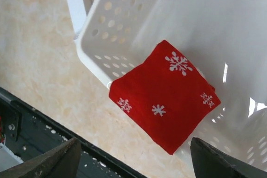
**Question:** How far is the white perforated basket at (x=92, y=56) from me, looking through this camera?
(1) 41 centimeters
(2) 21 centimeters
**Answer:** 2

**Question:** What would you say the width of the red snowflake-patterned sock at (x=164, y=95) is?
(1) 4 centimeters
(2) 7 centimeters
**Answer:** 2

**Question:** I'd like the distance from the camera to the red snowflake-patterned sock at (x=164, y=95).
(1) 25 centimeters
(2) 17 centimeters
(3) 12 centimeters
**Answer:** 2

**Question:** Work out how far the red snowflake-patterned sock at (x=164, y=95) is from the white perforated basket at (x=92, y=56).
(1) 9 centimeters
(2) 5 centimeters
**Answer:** 1

